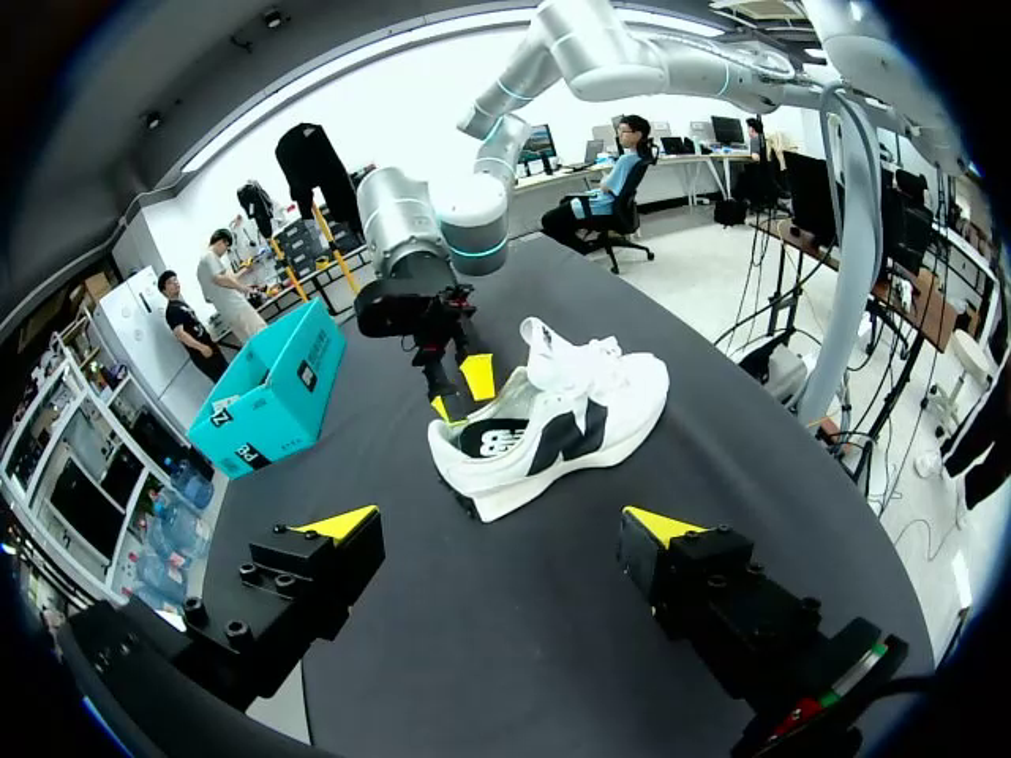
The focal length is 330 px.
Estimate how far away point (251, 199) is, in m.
1.729
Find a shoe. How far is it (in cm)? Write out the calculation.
Pixel: (577, 409)
Endpoints: (472, 502), (617, 345)
Apparent size = √((617 - 472)² + (502 - 345)²) = 214 px
Physical size ≈ 23.4 cm
Distance from the camera = focal length × physical size / apparent size = 330 × 23.4 / 214 = 36.1 cm
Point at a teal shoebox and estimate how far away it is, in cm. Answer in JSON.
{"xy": [261, 414], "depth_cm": 47.9}
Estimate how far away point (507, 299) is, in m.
0.740
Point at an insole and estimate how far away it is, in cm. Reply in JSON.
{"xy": [490, 438], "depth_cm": 34.5}
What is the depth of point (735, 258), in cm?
207.4
